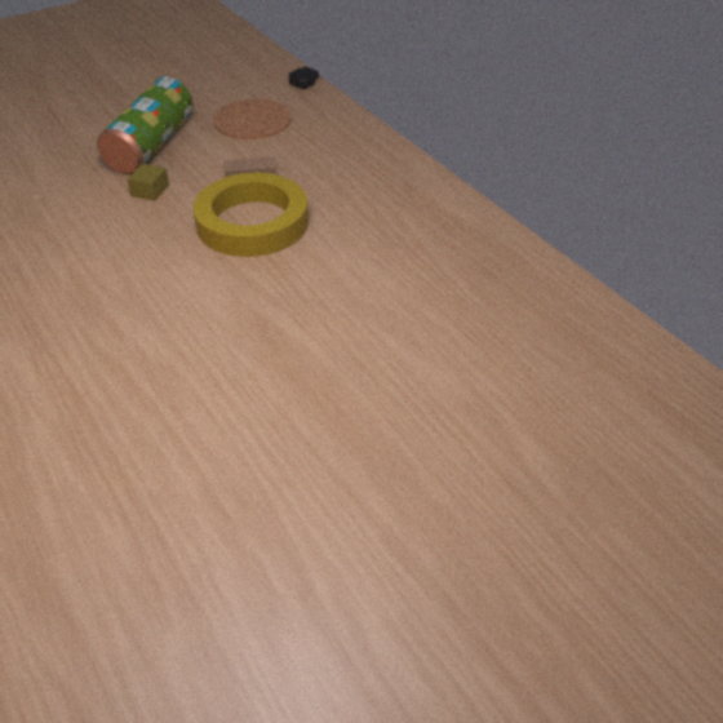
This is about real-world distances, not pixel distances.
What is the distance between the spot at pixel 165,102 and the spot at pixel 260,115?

11.6 cm

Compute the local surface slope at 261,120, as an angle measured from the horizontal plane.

0 deg

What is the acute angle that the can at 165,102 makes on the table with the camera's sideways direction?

73 deg

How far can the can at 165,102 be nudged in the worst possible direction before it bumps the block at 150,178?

0.6 cm

